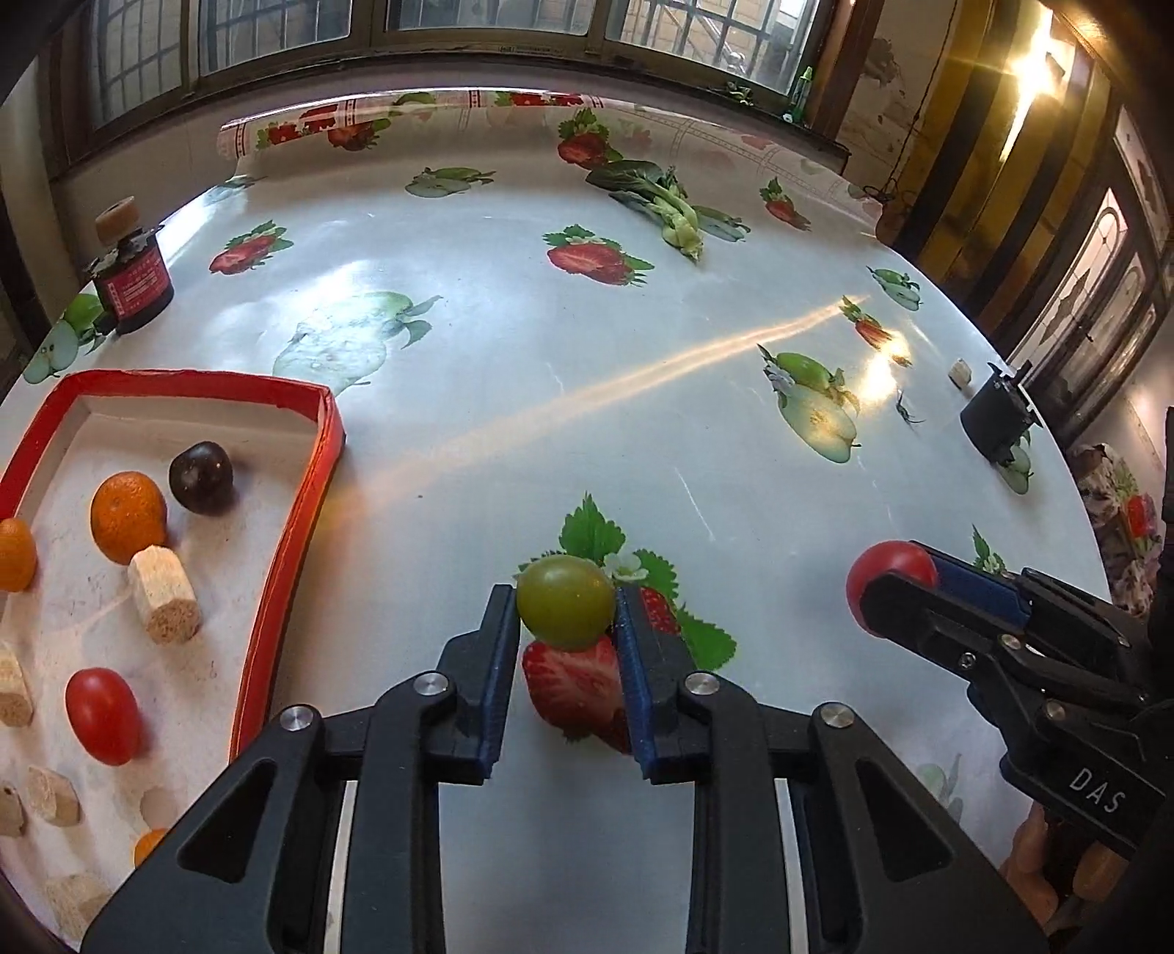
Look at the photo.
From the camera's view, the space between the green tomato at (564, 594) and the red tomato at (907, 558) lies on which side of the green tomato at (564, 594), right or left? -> Right.
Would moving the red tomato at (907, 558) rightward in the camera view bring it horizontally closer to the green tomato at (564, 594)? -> No.
